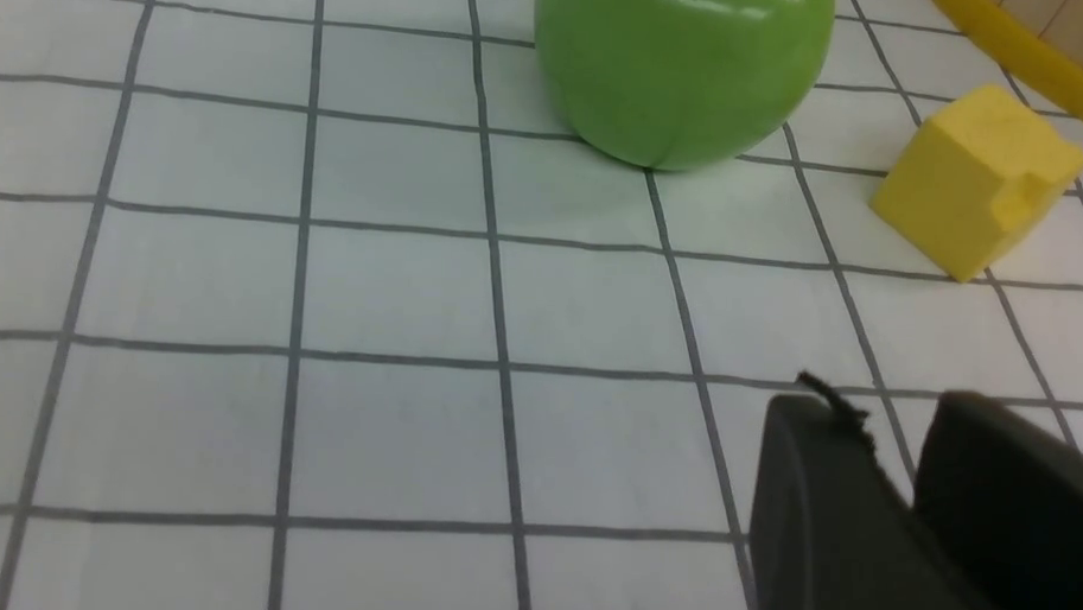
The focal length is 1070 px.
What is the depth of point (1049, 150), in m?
0.287
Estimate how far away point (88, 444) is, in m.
0.207
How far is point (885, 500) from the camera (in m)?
0.094
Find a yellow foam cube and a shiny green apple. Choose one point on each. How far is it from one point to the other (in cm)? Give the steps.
Yellow foam cube: pixel (975, 179), depth ≈ 28.1 cm
Shiny green apple: pixel (685, 14), depth ≈ 25.5 cm
Gap across the image ≈ 9.0 cm
Depth gap = 28.1 - 25.5 = 2.6 cm
Straight-line distance = sqrt(gap across the image^2 + depth gap^2) = sqrt(9.0^2 + 2.6^2) = 9.4 cm
